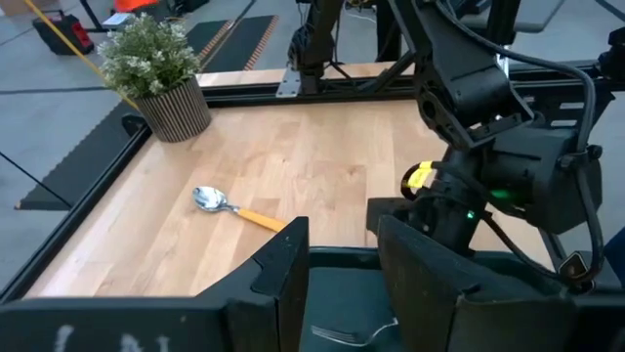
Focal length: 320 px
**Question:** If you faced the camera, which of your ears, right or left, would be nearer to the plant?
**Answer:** Right

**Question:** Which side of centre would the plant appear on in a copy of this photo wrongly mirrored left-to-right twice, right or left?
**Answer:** Left

